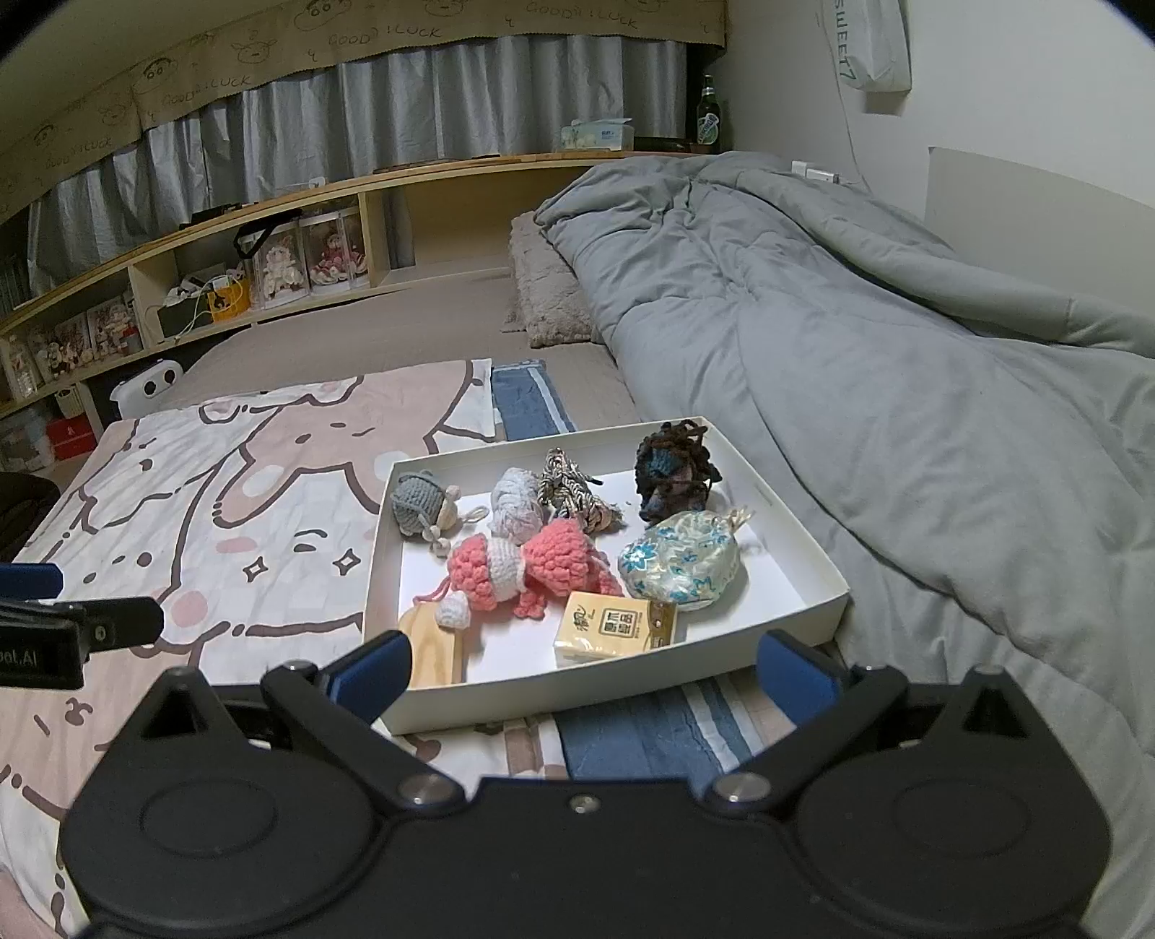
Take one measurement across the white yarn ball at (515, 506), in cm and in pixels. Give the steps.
True size ≈ 4.0 cm
Endpoints: (492, 506), (540, 506)
Size in pixels = 540 - 492 = 48 px
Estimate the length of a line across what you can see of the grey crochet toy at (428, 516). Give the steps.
True size ≈ 5.1 cm
Endpoints: (418, 534), (449, 485)
Size in pixels = √((449 - 418)² + (534 - 485)²) = 58 px
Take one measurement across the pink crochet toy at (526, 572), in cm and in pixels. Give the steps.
True size ≈ 12.9 cm
Endpoints: (437, 589), (606, 558)
Size in pixels = √((606 - 437)² + (589 - 558)²) = 172 px
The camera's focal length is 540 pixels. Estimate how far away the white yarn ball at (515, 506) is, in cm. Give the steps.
Distance from the camera = focal length × true size / size in pixels = 540 × 4.0 / 48 = 45.0 cm
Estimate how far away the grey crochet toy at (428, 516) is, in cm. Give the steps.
Distance from the camera = focal length × true size / size in pixels = 540 × 5.1 / 58 = 47.5 cm
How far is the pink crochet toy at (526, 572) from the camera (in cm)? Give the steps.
Distance from the camera = focal length × true size / size in pixels = 540 × 12.9 / 172 = 40.5 cm
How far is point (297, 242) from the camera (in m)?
1.131
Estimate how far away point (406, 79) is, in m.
1.095
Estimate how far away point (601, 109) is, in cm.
124.3
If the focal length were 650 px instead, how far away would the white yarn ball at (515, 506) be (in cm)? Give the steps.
Distance from the camera = focal length × true size / size in pixels = 650 × 4.0 / 48 = 54.2 cm
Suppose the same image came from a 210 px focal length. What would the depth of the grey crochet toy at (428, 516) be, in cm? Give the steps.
Distance from the camera = focal length × true size / size in pixels = 210 × 5.1 / 58 = 18.5 cm
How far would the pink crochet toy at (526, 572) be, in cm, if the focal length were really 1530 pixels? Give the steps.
Distance from the camera = focal length × true size / size in pixels = 1530 × 12.9 / 172 = 114.8 cm
